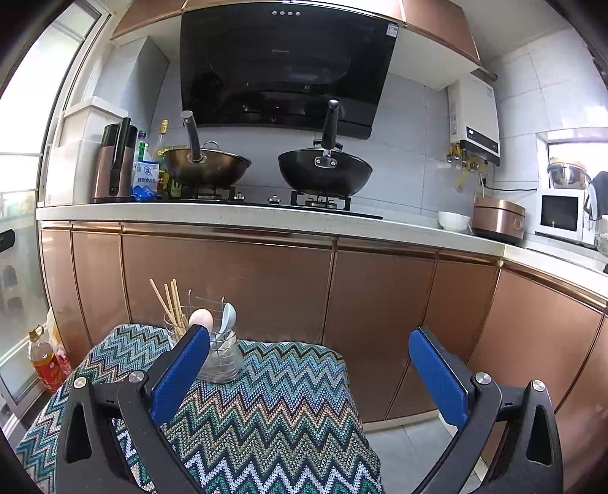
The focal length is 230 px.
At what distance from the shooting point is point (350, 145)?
3.413 ft

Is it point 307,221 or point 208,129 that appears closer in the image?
point 307,221

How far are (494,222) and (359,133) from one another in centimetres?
80.8

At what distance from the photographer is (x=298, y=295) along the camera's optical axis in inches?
22.31

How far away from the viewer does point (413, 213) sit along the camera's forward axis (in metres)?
1.145

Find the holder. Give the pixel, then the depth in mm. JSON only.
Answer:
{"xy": [220, 361], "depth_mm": 393}

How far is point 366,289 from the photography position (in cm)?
58.1

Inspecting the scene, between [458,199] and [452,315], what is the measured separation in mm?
848

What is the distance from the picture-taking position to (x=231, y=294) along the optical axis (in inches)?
21.64

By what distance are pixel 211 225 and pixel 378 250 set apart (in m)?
0.401

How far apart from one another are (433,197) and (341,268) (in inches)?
35.79

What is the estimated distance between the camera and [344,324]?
0.599 m

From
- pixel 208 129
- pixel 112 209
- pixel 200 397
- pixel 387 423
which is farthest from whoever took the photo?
pixel 208 129

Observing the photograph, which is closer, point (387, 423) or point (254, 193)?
point (387, 423)

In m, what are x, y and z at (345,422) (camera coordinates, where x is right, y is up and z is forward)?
(0.063, -0.289, 0.338)

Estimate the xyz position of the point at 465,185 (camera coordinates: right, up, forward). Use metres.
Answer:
(0.939, 0.443, 1.131)

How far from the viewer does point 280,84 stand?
2.491 feet

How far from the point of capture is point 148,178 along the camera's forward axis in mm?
688
